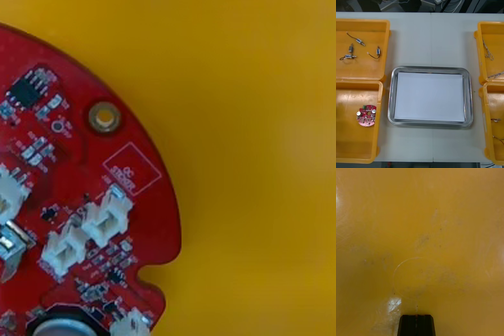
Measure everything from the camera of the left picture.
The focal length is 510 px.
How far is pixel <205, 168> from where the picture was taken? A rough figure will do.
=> I'd estimate 12 centimetres.
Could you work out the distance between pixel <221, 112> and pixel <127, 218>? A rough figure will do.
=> Best guess: 3 centimetres.
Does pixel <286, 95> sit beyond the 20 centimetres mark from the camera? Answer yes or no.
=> no
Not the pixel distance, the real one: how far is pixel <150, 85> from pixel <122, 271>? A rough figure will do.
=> Just about 4 centimetres.
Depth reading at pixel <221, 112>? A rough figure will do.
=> Roughly 11 centimetres from the viewpoint.
